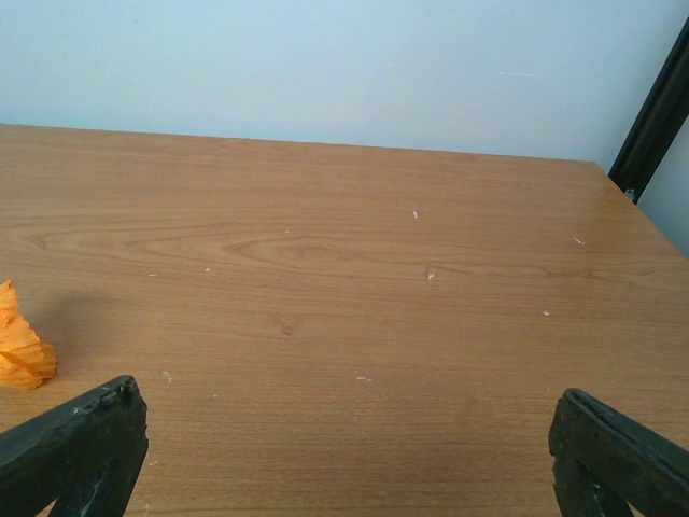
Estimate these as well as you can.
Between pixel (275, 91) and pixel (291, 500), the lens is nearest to pixel (291, 500).
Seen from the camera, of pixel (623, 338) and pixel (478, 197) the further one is pixel (478, 197).
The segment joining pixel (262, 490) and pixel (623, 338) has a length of 229 millimetres.
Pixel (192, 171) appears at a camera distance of 388 millimetres.
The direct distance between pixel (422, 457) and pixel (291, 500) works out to 62 millimetres.
